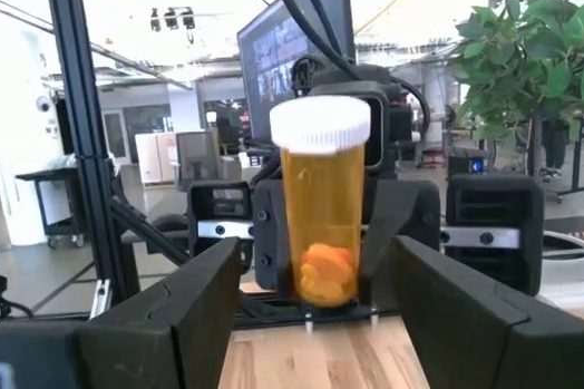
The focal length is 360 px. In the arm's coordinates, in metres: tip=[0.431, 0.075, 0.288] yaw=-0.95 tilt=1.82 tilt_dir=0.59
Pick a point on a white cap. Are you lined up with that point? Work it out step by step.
White cap: pixel (319, 123)
Spot straight below the gripper: (317, 251)
Gap right in the image ≈ 0.002 m
Gap up in the image ≈ -0.013 m, ignoring height (the point only appears above the landing spot because of the viewpoint)
Image right, in the arm's axes = (cos(yaw), sin(yaw)) = (cos(-0.95), sin(-0.95)) = (0.582, -0.813)
Image up, in the arm's axes = (-sin(yaw), cos(yaw)) = (0.813, 0.582)
Move = gap right · image right + gap up · image up = 0.002 · (0.582, -0.813) + (-0.013) · (0.813, 0.582) = (-0.009, -0.009) m
Goal = tip + move = (0.431, 0.075) + (-0.009, -0.009) = (0.422, 0.066) m
Length of the move = √((-0.009)² + (-0.009)²) = 0.013 m
Lined up (within 0.02 m)? 0.013 < 0.02, so yes
